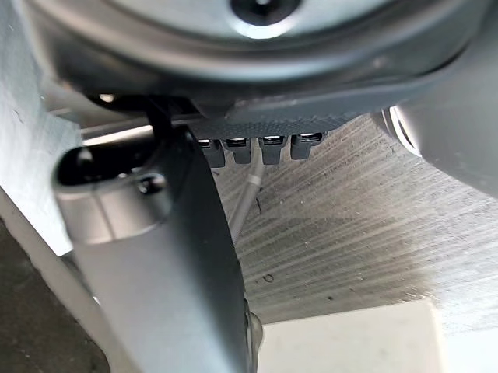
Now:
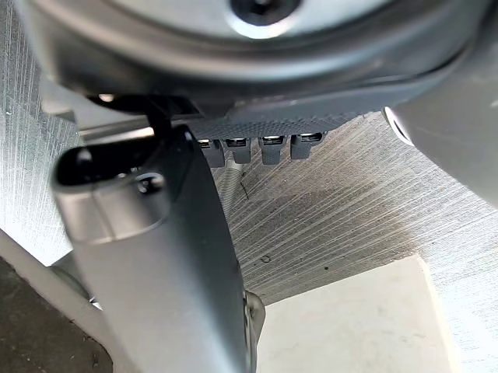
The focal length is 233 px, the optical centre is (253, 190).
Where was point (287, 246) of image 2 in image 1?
[293, 269]
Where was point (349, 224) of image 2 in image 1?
[362, 257]
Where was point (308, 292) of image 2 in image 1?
[308, 320]
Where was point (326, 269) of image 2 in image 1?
[330, 299]
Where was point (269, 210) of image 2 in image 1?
[280, 229]
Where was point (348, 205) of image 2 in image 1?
[363, 237]
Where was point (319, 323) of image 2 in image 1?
[316, 355]
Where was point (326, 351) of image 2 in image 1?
out of view
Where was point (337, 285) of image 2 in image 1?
[339, 318]
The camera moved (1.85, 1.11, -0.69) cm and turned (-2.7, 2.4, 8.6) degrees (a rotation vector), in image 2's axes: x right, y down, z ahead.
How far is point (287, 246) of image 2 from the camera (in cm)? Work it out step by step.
In image 1: (293, 269)
Lens distortion: small
With the camera's turn undone = (293, 269) rotated by (2.7, -2.4, -8.6) degrees = (293, 251)
Shift in x = 293 - 287 = 6 px, too small to triangulate
Depth ~ 80.5 cm
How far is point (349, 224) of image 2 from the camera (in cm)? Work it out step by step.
In image 1: (362, 257)
Lens distortion: small
With the camera's turn undone = (362, 257) rotated by (2.7, -2.4, -8.6) degrees = (357, 228)
Shift in x = 357 - 349 = 8 px, too small to triangulate
Depth ~ 71.7 cm
